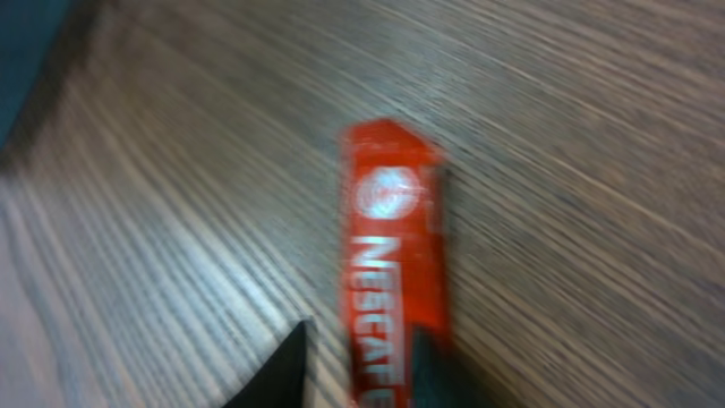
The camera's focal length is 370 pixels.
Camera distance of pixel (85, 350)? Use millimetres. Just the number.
168
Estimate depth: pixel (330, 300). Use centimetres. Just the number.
11.6
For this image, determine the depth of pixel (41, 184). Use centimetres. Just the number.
19.8
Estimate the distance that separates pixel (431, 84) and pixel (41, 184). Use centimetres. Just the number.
21.5
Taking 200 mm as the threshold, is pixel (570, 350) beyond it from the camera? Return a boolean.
false
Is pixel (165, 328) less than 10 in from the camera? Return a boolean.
true
